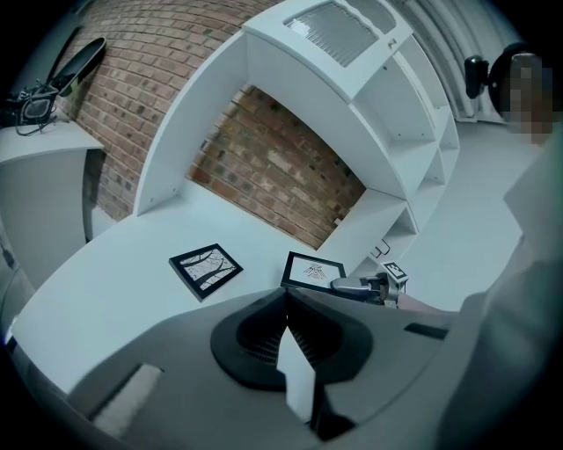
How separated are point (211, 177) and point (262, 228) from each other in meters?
0.32

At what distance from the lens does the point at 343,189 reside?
67.2cm

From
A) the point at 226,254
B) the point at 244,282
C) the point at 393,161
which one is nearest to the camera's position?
the point at 244,282

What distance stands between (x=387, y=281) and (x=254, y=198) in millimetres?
571

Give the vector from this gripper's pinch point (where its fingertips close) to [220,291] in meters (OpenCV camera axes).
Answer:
(-0.151, 0.097, 0.155)

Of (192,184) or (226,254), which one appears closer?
(226,254)

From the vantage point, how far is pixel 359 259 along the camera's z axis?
1.577 feet

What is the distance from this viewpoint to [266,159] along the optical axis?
0.54 metres

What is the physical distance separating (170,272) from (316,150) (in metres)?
0.68

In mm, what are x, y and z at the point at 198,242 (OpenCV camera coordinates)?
(-243, 50, 340)

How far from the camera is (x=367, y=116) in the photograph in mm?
461

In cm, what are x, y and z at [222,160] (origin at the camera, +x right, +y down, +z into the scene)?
(-26.1, -27.4, 50.3)

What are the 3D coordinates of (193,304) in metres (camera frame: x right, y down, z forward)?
(-0.170, 0.151, 0.201)

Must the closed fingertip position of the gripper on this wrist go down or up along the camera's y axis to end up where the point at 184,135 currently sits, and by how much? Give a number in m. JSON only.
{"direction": "up", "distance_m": 0.295}

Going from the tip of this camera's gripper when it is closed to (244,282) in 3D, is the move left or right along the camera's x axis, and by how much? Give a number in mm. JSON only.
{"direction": "left", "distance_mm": 114}

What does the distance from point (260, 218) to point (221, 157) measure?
1.083 feet

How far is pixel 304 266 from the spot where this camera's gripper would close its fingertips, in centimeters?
22.0

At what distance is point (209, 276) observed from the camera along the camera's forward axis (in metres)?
0.27

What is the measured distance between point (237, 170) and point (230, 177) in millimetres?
47

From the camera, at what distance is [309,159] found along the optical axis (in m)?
0.57

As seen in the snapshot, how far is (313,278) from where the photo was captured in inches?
11.37

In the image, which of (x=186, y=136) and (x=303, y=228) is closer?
(x=186, y=136)

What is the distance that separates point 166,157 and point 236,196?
13.34 inches

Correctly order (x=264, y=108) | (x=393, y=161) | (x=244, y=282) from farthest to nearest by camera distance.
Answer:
(x=393, y=161) > (x=264, y=108) > (x=244, y=282)

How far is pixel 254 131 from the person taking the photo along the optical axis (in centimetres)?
47.9

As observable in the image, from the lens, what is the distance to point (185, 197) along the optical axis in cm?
45.5

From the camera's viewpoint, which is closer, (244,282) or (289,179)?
(244,282)
